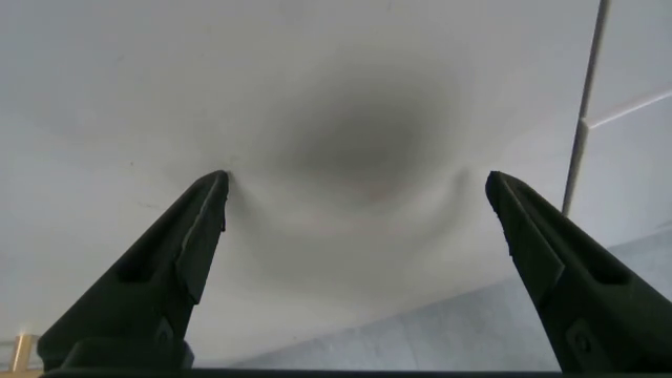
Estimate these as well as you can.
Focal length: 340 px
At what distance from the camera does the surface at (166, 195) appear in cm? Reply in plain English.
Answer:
Estimated at 13.7 cm.
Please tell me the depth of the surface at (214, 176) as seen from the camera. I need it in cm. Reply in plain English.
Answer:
It's roughly 12.5 cm from the lens.
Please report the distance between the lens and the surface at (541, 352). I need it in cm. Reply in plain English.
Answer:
Roughly 57.1 cm.
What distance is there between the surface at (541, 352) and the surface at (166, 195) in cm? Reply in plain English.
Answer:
My estimate is 65.8 cm.
